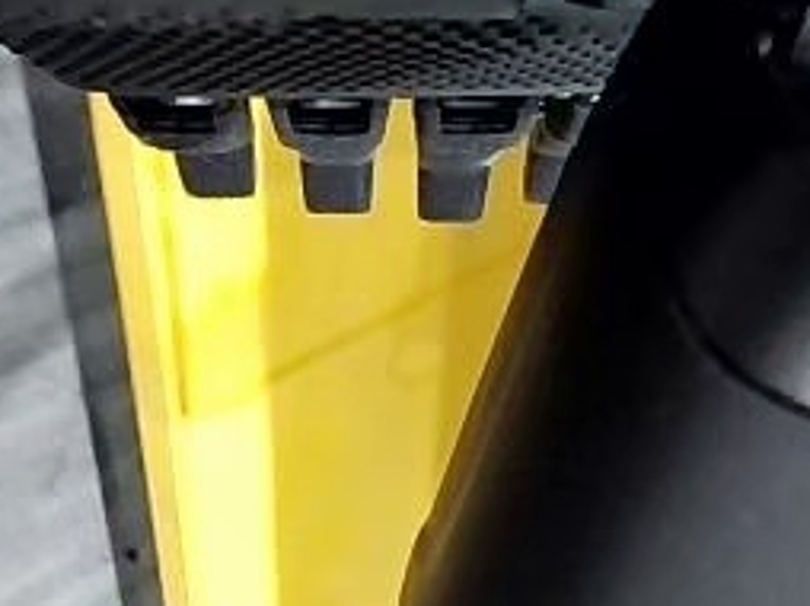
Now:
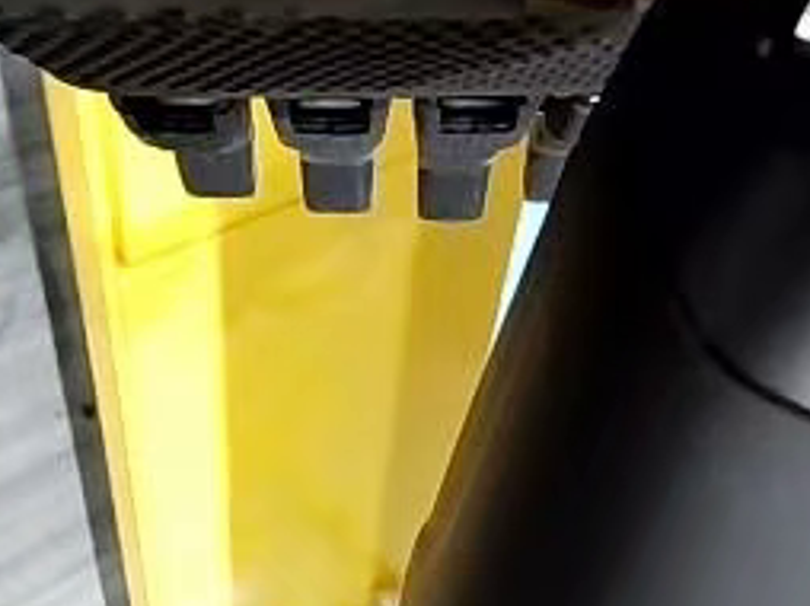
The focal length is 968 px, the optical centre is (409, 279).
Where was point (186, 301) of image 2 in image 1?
[239, 443]
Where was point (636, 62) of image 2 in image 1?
on the gripper
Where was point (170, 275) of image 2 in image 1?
[226, 420]
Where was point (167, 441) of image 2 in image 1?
[222, 579]
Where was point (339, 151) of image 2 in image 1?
on the gripper
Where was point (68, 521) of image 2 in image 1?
out of view
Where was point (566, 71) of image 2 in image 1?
on the gripper
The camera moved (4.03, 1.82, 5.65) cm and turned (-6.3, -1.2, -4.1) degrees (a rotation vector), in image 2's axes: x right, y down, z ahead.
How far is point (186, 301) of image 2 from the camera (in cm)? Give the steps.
Same point in image 1: (239, 443)
Lens distortion: small
Corrected for the turn = (239, 443) rotated by (6.3, 1.2, 4.1) degrees = (254, 323)
Parallax in x = 254 − 186 = 68 px
Pixels from centre = 254 − 409 = -155 px
Depth = (focal length × move right − pixels from centre × move ahead) / parallax = (968 × 4.03 − (-155) × 5.65) / 68 = (3901.04 − (-875.75)) / 68 = 4776.79 / 68 = 70.2 cm
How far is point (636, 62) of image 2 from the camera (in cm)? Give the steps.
Same point in image 1: it moves with the camera, so can't triangulate
Estimated depth ≈ 6.0 cm
